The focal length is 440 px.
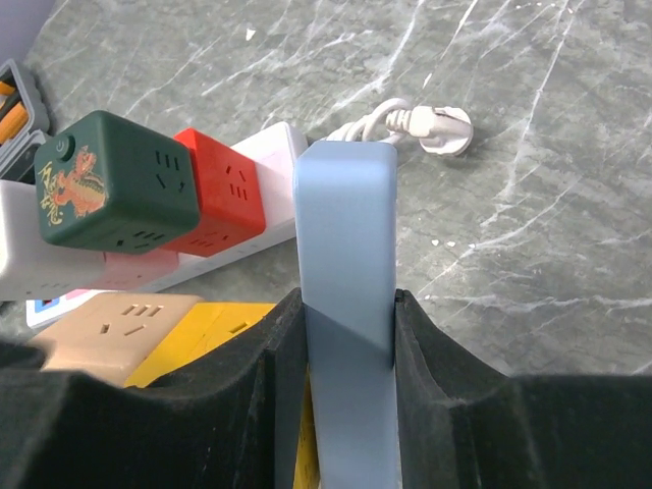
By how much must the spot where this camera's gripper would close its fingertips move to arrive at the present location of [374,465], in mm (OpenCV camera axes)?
(8, 58, 2)

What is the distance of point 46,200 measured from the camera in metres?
0.234

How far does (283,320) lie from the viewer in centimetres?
11.1

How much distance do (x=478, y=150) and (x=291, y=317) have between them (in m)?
0.213

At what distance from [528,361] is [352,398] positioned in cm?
15.1

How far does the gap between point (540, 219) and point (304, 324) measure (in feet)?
0.622

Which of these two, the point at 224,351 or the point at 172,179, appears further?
the point at 172,179

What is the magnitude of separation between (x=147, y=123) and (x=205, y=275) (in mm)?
175

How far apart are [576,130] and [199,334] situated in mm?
237

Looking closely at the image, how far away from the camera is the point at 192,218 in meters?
0.254

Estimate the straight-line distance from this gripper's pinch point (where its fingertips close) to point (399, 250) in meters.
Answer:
0.152

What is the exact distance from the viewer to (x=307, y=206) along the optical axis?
119 millimetres

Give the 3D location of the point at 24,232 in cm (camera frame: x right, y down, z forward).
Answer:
(-16.2, -0.6, 25.4)

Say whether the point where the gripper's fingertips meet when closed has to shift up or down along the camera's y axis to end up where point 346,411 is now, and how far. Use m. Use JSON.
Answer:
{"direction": "down", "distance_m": 0.035}

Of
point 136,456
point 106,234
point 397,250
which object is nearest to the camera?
point 136,456

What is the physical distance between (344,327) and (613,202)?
19.6 centimetres

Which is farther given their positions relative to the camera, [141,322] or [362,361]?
[141,322]

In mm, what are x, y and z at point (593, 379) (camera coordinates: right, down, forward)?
(20, 10, 32)

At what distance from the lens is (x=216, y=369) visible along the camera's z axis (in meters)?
0.082

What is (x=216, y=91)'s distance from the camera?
0.406m

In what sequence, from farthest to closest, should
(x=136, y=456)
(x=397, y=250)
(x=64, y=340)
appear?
(x=397, y=250), (x=64, y=340), (x=136, y=456)

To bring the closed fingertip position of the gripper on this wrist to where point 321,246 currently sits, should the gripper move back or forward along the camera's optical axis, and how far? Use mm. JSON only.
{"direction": "back", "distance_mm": 27}

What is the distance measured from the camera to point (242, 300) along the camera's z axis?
35.0cm

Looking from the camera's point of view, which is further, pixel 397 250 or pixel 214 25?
pixel 214 25

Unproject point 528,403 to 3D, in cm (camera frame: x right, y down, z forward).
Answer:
(1.5, 1.2, 3.1)

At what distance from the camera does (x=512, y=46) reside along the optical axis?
0.919 ft

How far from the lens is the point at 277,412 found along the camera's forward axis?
0.084 meters
